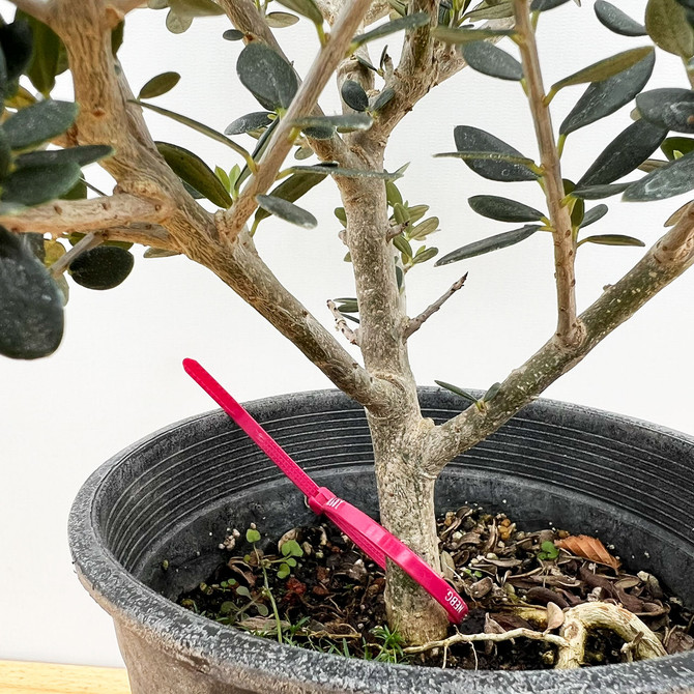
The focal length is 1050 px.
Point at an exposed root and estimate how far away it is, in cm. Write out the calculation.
Position in the image: (571, 633)
Endpoints: (403, 649), (652, 631)
Span in pixels = √((652 − 403)² + (649 − 631)²) = 250 px
Real span ≈ 11.5 cm
Distance from the camera = focal length × real span / span in pixels = 1050 × 11.5 / 250 = 48.3 cm
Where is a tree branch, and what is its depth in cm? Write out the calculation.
Position in the image: (433, 308)
Endpoints: (403, 337), (466, 276)
Span in pixels = √((466 − 403)² + (337 − 276)²) = 88 px
Real span ≈ 4.4 cm
Distance from the camera = focal length × real span / span in pixels = 1050 × 4.4 / 88 = 52.5 cm
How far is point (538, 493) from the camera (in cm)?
59.8
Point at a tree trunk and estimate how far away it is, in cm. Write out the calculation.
Position in the image: (403, 409)
Endpoints: (357, 140), (424, 641)
Span in pixels = √((424 − 357)² + (641 − 140)²) = 505 px
Real span ≈ 24.8 cm
Distance from the camera = focal length × real span / span in pixels = 1050 × 24.8 / 505 = 51.6 cm
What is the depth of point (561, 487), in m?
0.595
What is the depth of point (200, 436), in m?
0.575
